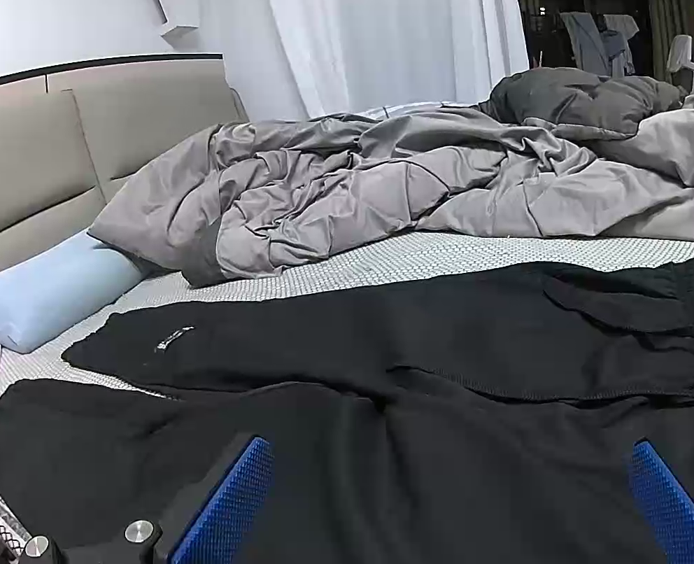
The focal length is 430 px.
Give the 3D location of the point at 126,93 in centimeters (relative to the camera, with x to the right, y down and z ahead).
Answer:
(-104.6, -85.0, 166.7)

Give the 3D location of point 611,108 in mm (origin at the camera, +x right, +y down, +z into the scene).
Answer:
(500, -363, 698)

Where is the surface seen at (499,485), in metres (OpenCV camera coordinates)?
(0.078, 0.109, 0.203)

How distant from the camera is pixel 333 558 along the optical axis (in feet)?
0.624

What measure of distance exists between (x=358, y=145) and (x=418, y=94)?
4.177 feet

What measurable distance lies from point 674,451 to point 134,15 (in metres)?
2.590

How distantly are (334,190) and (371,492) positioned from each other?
0.765 m

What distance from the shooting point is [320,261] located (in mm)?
820

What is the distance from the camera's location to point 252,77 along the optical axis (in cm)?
229.2

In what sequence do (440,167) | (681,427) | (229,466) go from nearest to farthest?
(229,466), (681,427), (440,167)

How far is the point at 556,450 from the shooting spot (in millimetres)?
214

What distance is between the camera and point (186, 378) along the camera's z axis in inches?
16.00

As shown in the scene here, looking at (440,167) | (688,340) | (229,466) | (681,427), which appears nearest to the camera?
(229,466)

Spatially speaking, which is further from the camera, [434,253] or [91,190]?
[91,190]

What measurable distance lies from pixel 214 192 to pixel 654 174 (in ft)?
3.072

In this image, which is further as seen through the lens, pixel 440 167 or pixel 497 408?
pixel 440 167

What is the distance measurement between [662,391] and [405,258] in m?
0.497

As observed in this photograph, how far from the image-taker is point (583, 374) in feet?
0.921

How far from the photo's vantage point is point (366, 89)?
7.086 feet

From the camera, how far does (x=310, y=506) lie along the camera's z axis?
227 millimetres

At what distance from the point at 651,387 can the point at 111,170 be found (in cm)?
187.3

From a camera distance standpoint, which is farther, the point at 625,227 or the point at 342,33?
the point at 342,33

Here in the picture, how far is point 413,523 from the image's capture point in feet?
0.654
